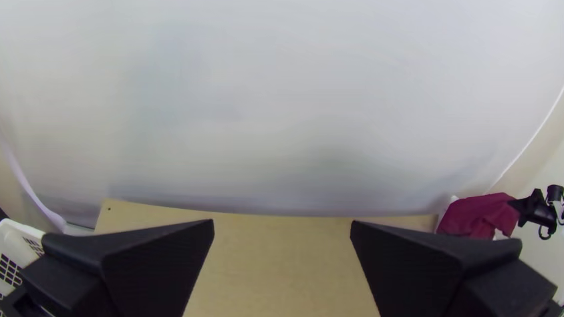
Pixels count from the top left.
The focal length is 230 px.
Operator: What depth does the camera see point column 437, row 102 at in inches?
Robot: 16.6 inches
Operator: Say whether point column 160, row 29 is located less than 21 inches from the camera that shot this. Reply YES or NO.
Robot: YES
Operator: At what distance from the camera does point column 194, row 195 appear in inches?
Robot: 22.1 inches
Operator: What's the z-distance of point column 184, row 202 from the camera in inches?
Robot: 22.7 inches
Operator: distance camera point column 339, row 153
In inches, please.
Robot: 20.2 inches
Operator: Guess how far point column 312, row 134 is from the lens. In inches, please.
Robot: 18.2 inches
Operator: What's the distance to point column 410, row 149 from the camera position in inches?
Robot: 20.9 inches
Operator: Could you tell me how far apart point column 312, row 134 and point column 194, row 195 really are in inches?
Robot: 13.2 inches
